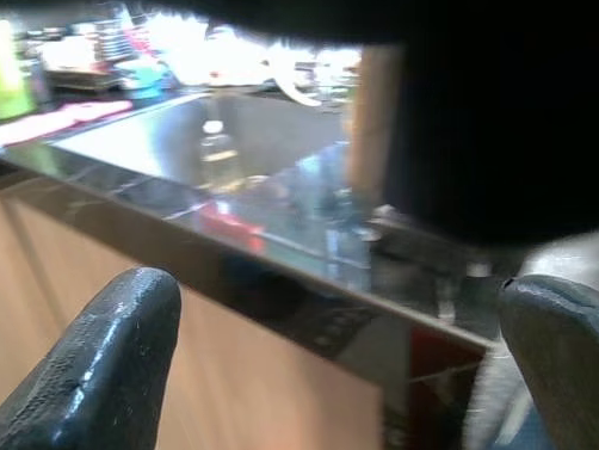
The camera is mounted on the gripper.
Q: What is the depth value of the surface at (481,355)? Roughly is fine.
A: The camera is separated from the surface at (481,355) by 35 centimetres.
Q: What is the depth value of the surface at (125,102)? Roughly is fine.
A: The camera is separated from the surface at (125,102) by 119 centimetres.
Q: What is the depth value of the cluttered kitchen counter at (92,122)? Roughly is fine.
A: The camera is separated from the cluttered kitchen counter at (92,122) by 105 centimetres.
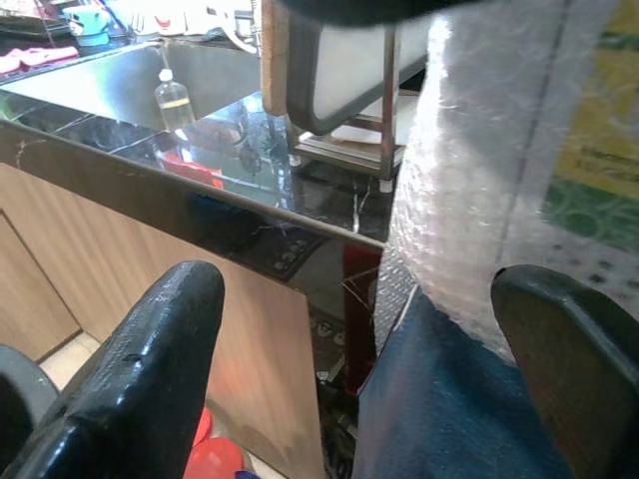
Q: What is the depth value of the surface at (561,320)? Roughly is fine.
A: The camera is separated from the surface at (561,320) by 7 centimetres.
Q: What is the depth value of the surface at (462,79)? Roughly is fine.
A: The camera is separated from the surface at (462,79) by 10 centimetres.
Q: What is the depth value of the surface at (297,208)? Roughly is fine.
A: The camera is separated from the surface at (297,208) by 39 centimetres.
